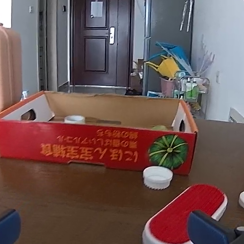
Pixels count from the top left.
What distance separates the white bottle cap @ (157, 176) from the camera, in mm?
360mm.
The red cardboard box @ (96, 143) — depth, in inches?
15.4in.
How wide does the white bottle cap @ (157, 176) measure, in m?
0.041m.
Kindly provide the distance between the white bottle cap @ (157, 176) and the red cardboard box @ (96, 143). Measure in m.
0.101m.
